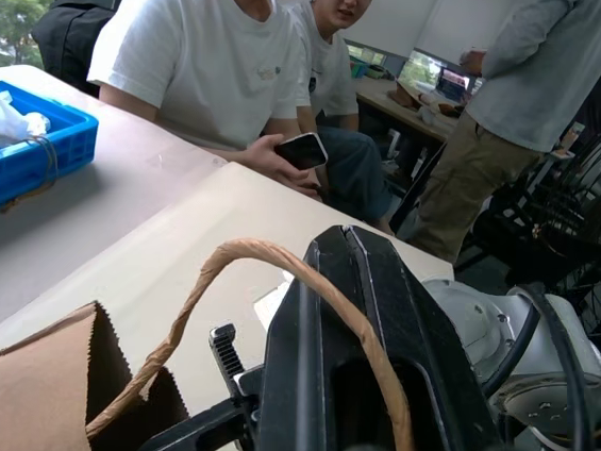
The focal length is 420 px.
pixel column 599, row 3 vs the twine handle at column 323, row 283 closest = the twine handle at column 323, row 283
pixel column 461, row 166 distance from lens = 132 cm
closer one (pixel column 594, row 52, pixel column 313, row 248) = pixel column 313, row 248
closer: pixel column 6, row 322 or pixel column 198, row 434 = pixel column 198, row 434
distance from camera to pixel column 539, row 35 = 108 cm
